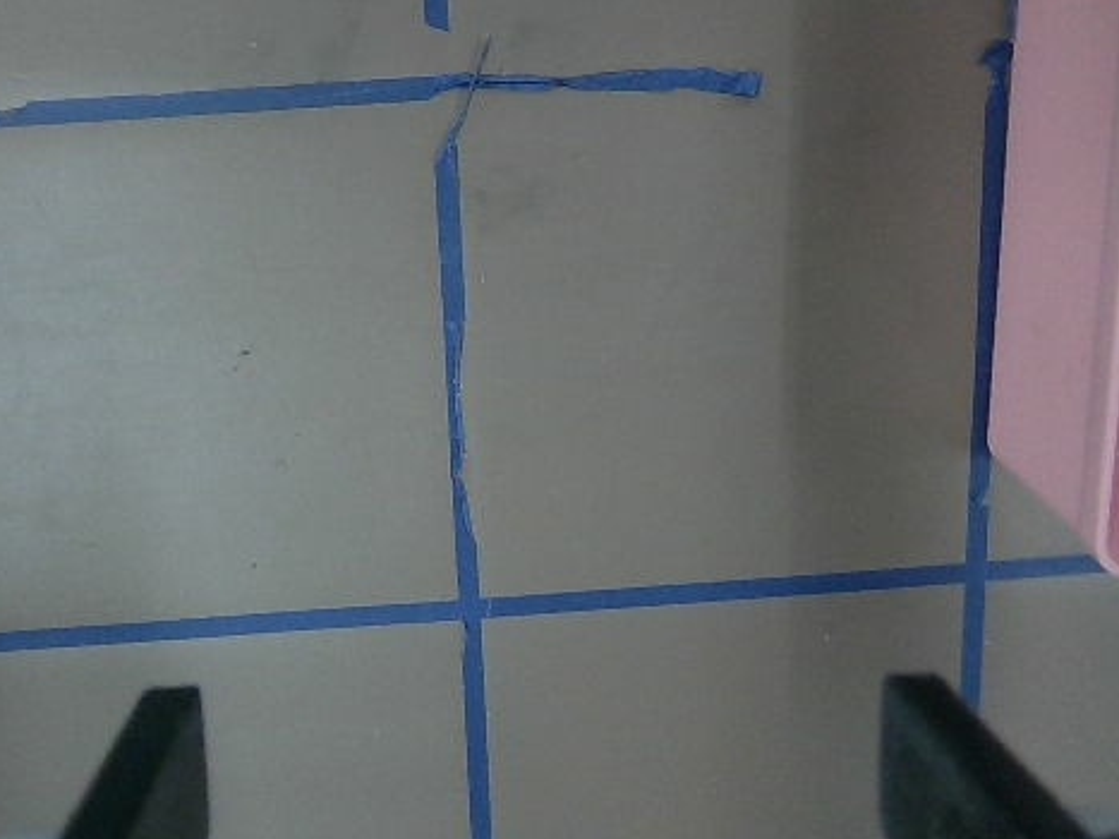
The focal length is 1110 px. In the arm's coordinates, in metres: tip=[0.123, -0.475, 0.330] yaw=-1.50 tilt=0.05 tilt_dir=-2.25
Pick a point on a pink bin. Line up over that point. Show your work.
Pink bin: pixel (1105, 303)
Spot straight below the gripper: (460, 336)
Gap right in the image ≈ 0.227 m
Gap up in the image ≈ 0.022 m
Image right, in the arm's axes = (cos(yaw), sin(yaw)) = (cos(-1.50), sin(-1.50)) = (0.071, -0.997)
Image up, in the arm's axes = (-sin(yaw), cos(yaw)) = (0.997, 0.071)
Move = gap right × image right + gap up × image up = 0.227 × (0.071, -0.997) + 0.022 × (0.997, 0.071) = (0.038, -0.225) m
Goal = tip + move = (0.123, -0.475) + (0.038, -0.225) = (0.161, -0.700) m
Distance to move = √(0.038² + (-0.225)²) = 0.228 m
Already lined up (within 0.02 m)? 0.228 ≥ 0.02, so no
